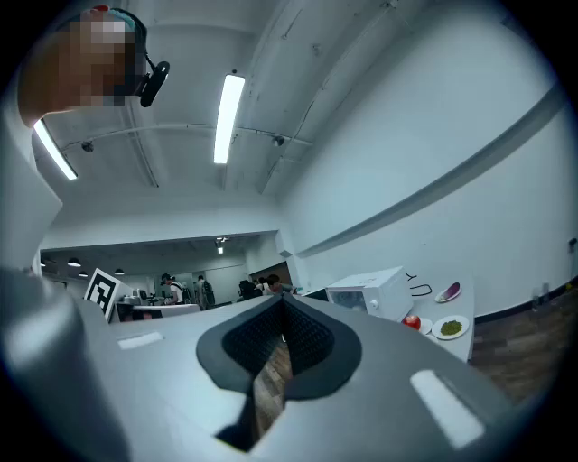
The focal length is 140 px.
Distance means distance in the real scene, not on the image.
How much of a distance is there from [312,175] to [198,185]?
8.065ft

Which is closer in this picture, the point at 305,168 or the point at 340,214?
the point at 340,214

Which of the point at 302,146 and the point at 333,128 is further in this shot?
the point at 302,146

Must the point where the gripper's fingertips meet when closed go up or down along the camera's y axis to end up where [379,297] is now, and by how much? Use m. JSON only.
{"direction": "down", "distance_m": 0.233}

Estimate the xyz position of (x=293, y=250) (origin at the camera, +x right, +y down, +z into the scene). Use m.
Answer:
(0.133, 0.478, 3.030)

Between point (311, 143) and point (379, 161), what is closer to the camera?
point (379, 161)

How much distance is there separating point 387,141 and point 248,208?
278.2cm

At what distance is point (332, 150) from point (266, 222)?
6.616 feet

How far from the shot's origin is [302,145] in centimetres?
216.9

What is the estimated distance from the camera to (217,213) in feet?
8.809

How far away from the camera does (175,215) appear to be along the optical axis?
7.476 ft

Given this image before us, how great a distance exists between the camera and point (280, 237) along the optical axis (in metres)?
3.129

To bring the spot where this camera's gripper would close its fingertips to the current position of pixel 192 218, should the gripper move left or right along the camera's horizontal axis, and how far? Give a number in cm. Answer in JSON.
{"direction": "left", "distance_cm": 188.9}

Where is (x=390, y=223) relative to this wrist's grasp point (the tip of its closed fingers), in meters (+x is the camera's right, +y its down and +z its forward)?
(1.192, -0.120, 1.239)

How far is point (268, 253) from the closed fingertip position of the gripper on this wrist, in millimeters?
4430

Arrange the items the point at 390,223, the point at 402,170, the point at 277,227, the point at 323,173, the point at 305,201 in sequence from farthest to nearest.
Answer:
the point at 277,227 > the point at 305,201 > the point at 323,173 > the point at 390,223 > the point at 402,170

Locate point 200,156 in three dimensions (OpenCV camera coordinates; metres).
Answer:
(-1.586, -1.340, 2.095)

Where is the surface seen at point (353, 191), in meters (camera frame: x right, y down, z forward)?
(0.848, -0.479, 1.609)

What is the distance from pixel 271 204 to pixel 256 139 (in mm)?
1586

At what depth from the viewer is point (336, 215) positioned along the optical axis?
1896mm

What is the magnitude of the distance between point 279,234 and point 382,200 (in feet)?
7.471

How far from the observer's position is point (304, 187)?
246.1 centimetres

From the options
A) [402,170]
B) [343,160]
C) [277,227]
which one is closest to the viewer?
[402,170]

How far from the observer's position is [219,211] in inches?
107.26

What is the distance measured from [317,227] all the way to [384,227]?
3.508ft

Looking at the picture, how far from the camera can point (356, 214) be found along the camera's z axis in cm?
161.1

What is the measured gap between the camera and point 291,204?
2.918 m
